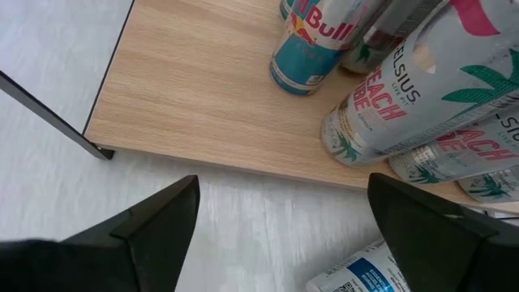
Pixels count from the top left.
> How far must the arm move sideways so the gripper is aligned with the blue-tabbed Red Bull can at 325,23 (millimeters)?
30 to the right
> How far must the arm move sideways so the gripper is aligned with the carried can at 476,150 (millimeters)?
123 to the right
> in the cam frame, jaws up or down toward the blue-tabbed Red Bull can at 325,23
up
